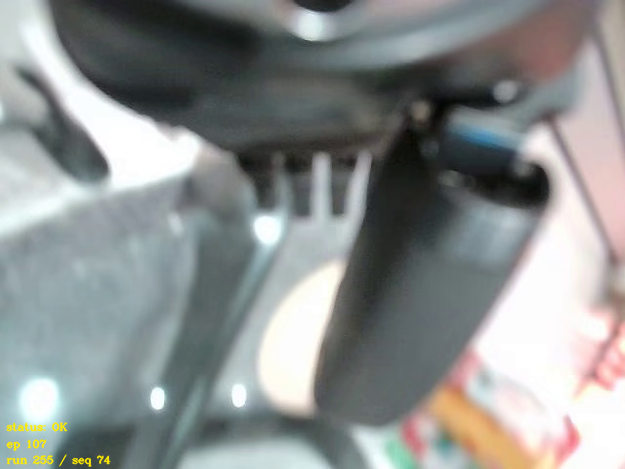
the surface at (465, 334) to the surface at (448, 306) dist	0.012 m.
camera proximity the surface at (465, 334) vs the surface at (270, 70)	The surface at (270, 70).
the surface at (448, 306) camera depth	0.066 m.
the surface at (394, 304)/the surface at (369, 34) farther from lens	The surface at (394, 304).
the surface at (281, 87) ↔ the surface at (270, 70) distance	0.004 m.
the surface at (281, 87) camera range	0.049 m.
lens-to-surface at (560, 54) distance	0.045 m.
